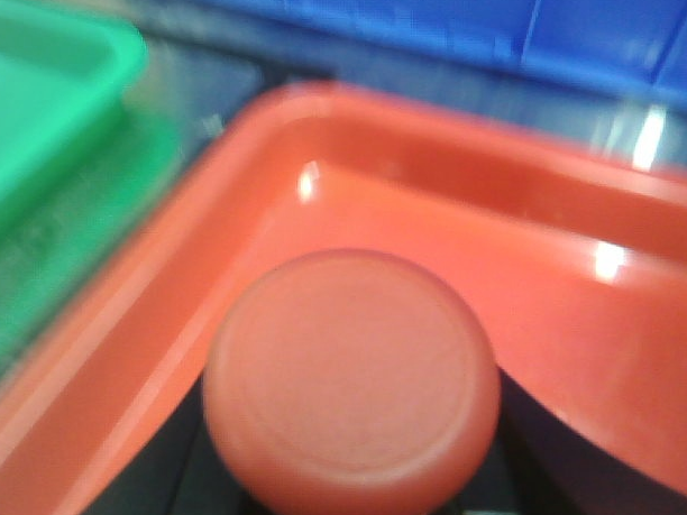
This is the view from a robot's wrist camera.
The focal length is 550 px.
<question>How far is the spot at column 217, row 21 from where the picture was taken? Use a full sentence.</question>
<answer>Relative to the camera, the spot at column 217, row 21 sits at a depth of 32.8 cm.</answer>
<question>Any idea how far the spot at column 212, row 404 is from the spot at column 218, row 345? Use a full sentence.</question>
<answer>A straight line from the spot at column 212, row 404 to the spot at column 218, row 345 would be 0.8 cm long.</answer>
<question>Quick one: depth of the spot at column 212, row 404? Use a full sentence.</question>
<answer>Seen from the camera, the spot at column 212, row 404 lies at a depth of 7.1 cm.</answer>
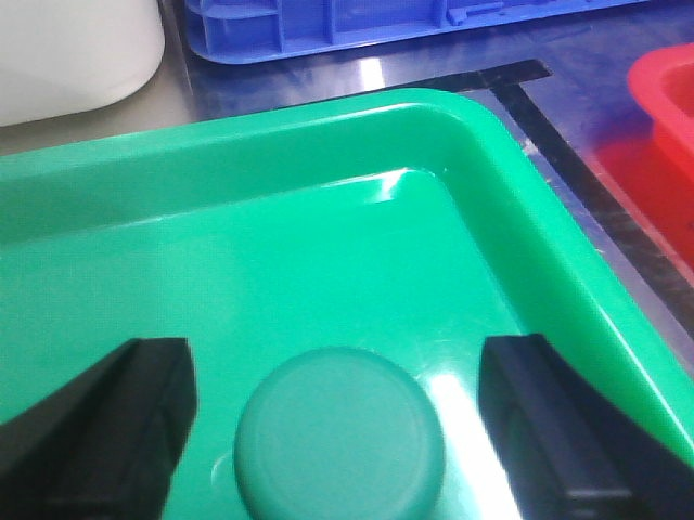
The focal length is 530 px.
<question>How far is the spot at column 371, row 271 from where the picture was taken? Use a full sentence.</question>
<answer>Relative to the camera, the spot at column 371, row 271 sits at a depth of 21.0 cm.</answer>
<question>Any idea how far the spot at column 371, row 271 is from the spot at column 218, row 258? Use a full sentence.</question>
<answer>A straight line from the spot at column 371, row 271 to the spot at column 218, row 258 would be 6.2 cm long.</answer>
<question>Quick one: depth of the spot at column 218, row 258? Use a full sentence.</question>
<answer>Seen from the camera, the spot at column 218, row 258 lies at a depth of 21.6 cm.</answer>
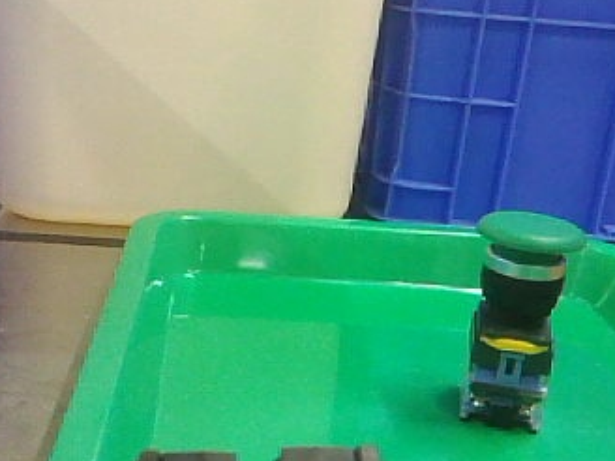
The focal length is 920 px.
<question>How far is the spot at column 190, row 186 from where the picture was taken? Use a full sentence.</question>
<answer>Relative to the camera, the spot at column 190, row 186 sits at a depth of 53.5 cm.</answer>
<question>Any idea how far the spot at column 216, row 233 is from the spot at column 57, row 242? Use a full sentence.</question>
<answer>A straight line from the spot at column 216, row 233 to the spot at column 57, row 242 would be 9.6 cm long.</answer>
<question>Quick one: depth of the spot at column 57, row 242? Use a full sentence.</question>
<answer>Seen from the camera, the spot at column 57, row 242 lies at a depth of 50.5 cm.</answer>
